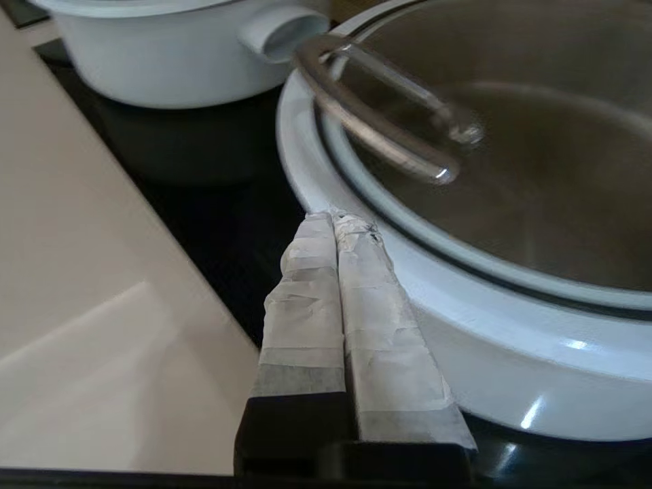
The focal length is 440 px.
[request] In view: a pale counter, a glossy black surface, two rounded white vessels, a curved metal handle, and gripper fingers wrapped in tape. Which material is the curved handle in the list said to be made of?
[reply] Metal
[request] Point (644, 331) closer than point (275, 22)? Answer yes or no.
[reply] Yes
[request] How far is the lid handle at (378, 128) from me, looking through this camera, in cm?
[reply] 16.6
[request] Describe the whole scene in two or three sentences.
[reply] Two white pots sit on a glossy black surface beside a pale countertop. The nearer pot has a clear lid with a curved metal handle. A gripper with two fingers wrapped in whitish tape reaches in from the bottom of the picture.
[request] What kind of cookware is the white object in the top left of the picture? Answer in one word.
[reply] Pot
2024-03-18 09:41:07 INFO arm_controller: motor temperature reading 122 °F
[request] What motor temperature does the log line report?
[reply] 122 °F
